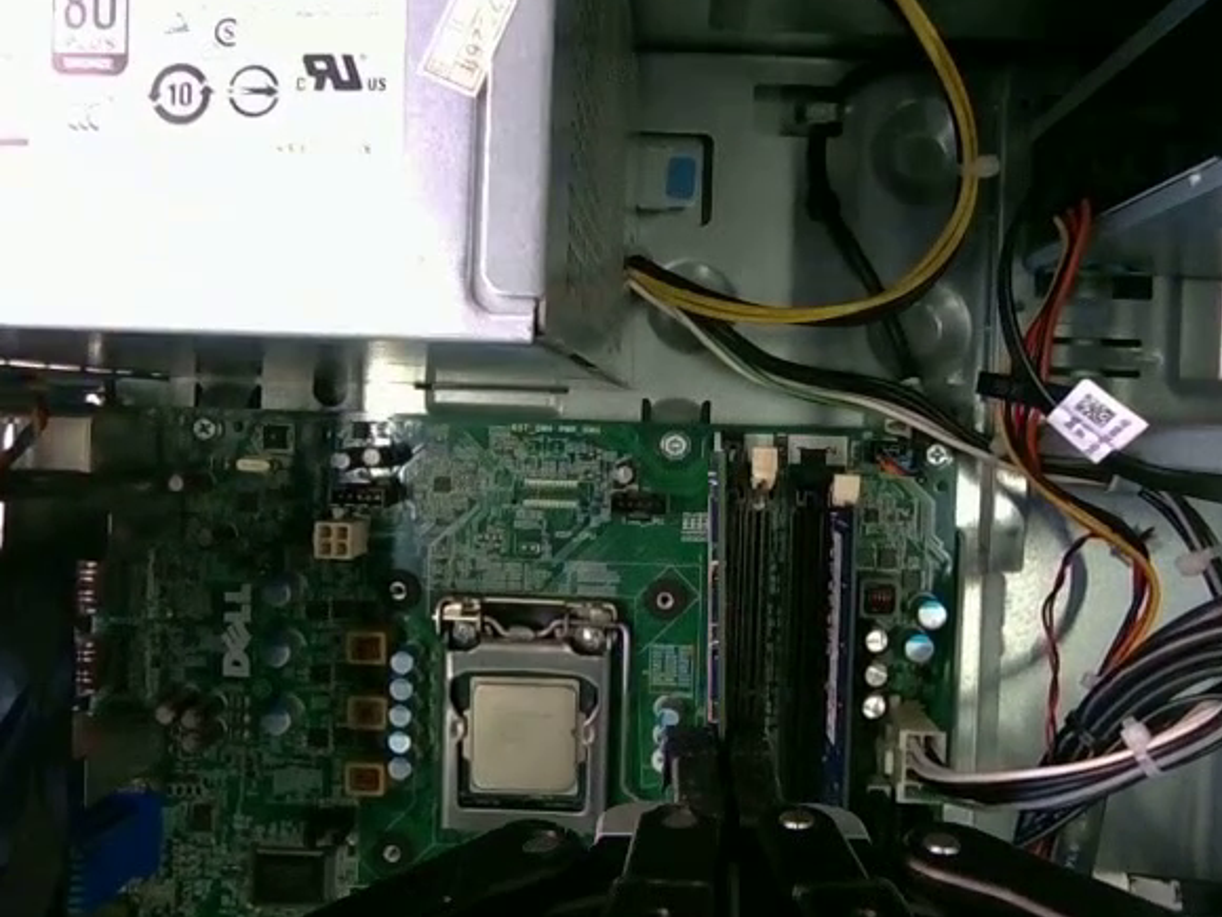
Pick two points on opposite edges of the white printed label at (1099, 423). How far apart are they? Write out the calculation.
True size: about 1.4 cm
Edges: (1069, 396), (1123, 446)
Apparent size = sqrt((1123 - 1069)^2 + (446 - 396)^2) = 74 px
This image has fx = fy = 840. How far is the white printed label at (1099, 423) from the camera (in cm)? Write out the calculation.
Distance = focal length * true size / apparent size = 840 * 1.4 / 74 = 15.9 cm
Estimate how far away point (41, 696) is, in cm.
18.1
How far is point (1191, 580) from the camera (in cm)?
24.9
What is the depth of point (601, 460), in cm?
23.3
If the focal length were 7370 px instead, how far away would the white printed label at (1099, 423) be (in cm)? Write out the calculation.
Distance = focal length * true size / apparent size = 7370 * 1.4 / 74 = 139.4 cm
